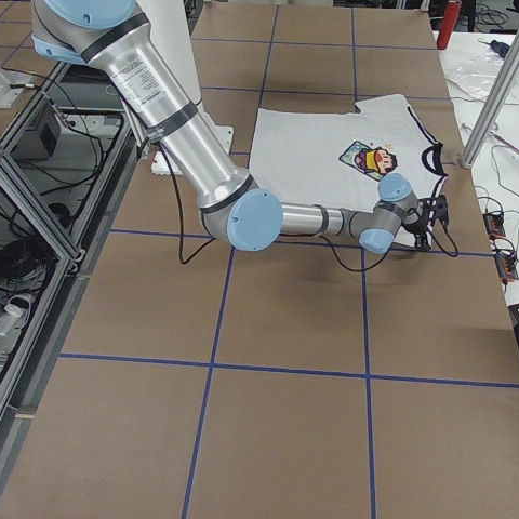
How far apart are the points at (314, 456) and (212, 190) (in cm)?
63.2
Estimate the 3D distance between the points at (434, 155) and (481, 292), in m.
0.582
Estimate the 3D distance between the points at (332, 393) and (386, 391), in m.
0.133
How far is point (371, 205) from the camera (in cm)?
132.5
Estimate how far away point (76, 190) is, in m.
2.365
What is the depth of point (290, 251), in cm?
122.6
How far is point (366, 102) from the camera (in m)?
1.664
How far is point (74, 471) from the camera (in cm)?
88.6
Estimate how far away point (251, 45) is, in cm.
193.6
